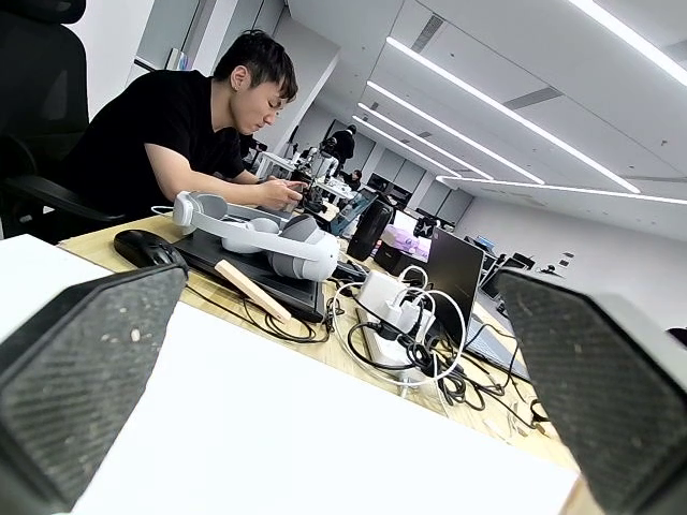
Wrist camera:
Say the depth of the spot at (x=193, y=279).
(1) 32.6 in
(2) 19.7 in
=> 2
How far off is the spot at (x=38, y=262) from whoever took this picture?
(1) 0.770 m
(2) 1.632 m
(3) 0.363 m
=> 3
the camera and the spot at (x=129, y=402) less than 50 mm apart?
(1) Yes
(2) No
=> 2
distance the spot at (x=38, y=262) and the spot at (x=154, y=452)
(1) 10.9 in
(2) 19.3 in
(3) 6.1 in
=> 1
